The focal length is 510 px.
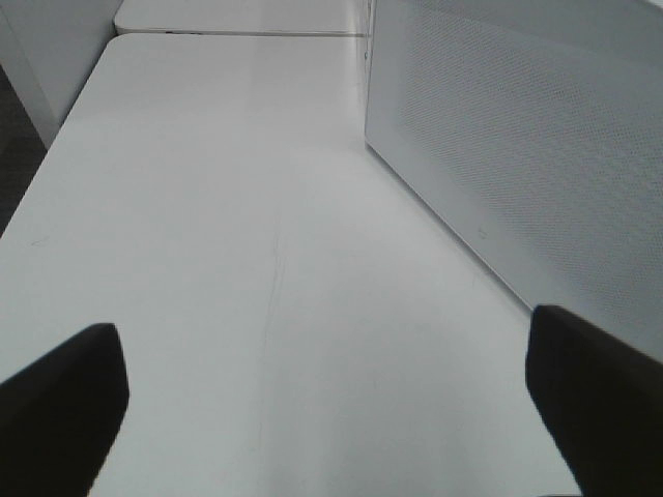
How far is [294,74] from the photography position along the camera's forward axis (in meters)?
0.64

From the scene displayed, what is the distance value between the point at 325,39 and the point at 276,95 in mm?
137

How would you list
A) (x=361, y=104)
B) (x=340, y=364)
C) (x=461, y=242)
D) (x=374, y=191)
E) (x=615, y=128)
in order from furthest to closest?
(x=361, y=104)
(x=374, y=191)
(x=461, y=242)
(x=340, y=364)
(x=615, y=128)

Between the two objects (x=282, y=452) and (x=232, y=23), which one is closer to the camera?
(x=282, y=452)

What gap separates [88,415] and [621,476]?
0.10 metres

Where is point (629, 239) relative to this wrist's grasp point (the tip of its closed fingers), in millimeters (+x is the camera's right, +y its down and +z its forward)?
(174, -24, 180)

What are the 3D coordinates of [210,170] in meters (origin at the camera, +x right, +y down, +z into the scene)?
(-0.122, -0.057, 0.524)

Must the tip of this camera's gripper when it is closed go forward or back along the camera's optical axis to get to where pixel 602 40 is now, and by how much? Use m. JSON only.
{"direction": "forward", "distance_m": 0.147}

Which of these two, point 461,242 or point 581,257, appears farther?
point 461,242

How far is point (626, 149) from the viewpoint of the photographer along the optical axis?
0.28m

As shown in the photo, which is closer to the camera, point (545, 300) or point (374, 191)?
point (545, 300)

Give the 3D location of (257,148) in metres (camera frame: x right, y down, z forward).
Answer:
(-0.077, -0.083, 0.545)

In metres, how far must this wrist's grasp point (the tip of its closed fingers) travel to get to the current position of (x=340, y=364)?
0.28

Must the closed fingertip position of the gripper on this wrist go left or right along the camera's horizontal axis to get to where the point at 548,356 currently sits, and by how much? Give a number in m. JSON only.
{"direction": "right", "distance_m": 0.047}

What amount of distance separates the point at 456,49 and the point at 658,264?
0.625 feet

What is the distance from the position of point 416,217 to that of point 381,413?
0.19 m

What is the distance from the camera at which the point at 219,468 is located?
33.9 cm

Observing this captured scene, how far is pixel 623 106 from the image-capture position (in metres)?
0.27

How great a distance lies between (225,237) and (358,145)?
18.0cm

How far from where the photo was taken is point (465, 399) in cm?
36.9

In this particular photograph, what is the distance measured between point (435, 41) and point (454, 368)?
24.4cm

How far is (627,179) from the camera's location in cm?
28.7

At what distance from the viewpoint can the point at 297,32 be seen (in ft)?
2.29

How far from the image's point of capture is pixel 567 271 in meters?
0.36

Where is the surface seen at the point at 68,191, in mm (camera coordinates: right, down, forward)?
(-255, -34, 505)

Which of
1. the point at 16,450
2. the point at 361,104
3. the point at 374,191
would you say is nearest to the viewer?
the point at 16,450

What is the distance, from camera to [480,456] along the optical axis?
344mm
